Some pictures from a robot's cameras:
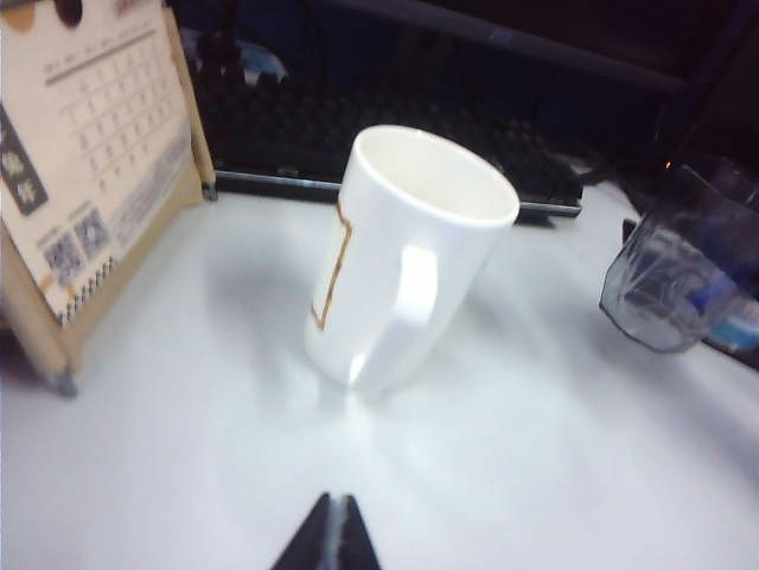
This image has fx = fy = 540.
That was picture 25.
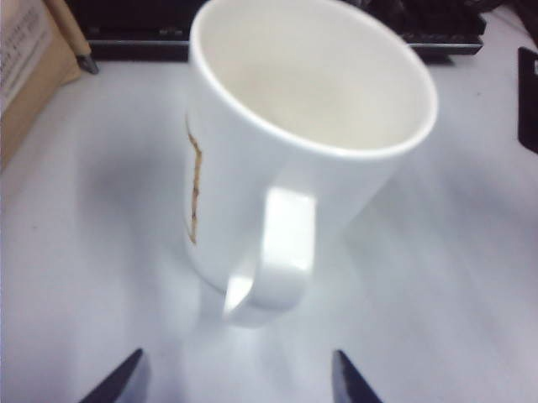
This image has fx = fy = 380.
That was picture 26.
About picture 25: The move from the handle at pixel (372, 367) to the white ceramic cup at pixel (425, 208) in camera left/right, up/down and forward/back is 2.2 centimetres to the right, 6.9 centimetres up and 2.7 centimetres back.
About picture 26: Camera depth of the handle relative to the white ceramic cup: closer.
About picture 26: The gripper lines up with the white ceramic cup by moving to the right.
